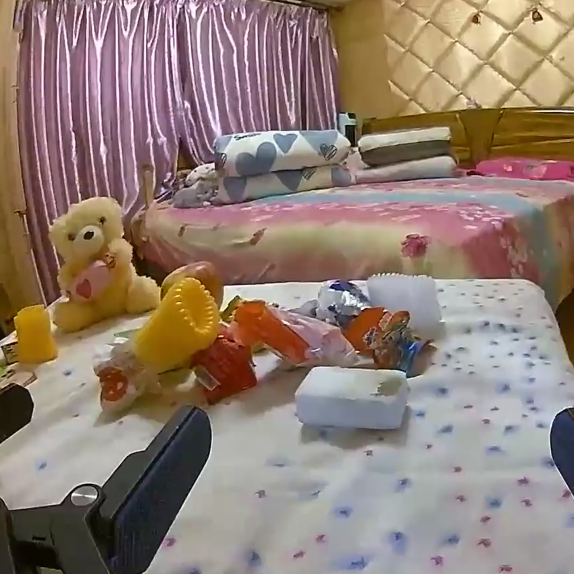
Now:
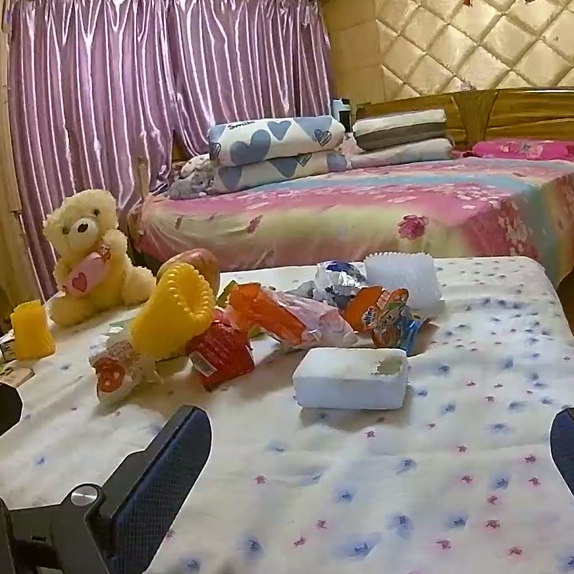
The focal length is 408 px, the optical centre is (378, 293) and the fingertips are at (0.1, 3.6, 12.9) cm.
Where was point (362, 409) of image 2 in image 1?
[362, 428]
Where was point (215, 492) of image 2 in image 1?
[216, 503]
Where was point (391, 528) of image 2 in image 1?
[388, 544]
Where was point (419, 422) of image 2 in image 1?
[417, 443]
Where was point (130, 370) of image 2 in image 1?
[133, 381]
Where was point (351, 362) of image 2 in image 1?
[352, 382]
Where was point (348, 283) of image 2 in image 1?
[351, 303]
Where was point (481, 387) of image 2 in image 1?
[478, 410]
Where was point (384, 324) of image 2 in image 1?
[385, 345]
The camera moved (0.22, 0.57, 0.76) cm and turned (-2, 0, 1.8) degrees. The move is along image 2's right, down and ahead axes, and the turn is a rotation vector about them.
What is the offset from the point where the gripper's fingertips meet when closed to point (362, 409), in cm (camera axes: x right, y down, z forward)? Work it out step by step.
Match in image 1: (362, 428)
Lens distortion: small
Corrected for the turn = (362, 428) rotated by (2, 0, -1.8) degrees = (366, 413)
Disparity in x = 366 - 362 = 4 px, too small to triangulate
Depth by eye ~ 25.9 cm
Right of the camera ~ -1.1 cm
Down from the camera ~ 7.6 cm
From the fingertips = (right, down, depth) - fingertips = (-1.1, 7.6, 25.9) - (0.1, 3.6, 12.9) = (-1.2, 4.0, 13.0) cm
Between the fingers? no
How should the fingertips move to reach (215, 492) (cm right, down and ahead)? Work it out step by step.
Match in image 1: (216, 503)
Lens distortion: noticeable, but triangulation still works here
Corrected for the turn = (216, 503) rotated by (2, 0, -1.8) degrees = (225, 490)
Disparity in x = 225 - 215 = 10 px
Pixels from centre = 225 - 378 = -153 px
Depth = (focal length * move right - pixels from centre * move ahead) / disparity = (408 * 0.22 - (-153) * 0.76) / 10 = (89.76 - (-116.28)) / 10 = 206.04 / 10 = 20.6 cm
Right of the camera ~ -9.6 cm
Down from the camera ~ 11.8 cm
From the fingertips = (right, down, depth) - fingertips = (-9.6, 11.8, 20.6) - (0.1, 3.6, 12.9) = (-9.7, 8.2, 7.7) cm
Between the fingers? no
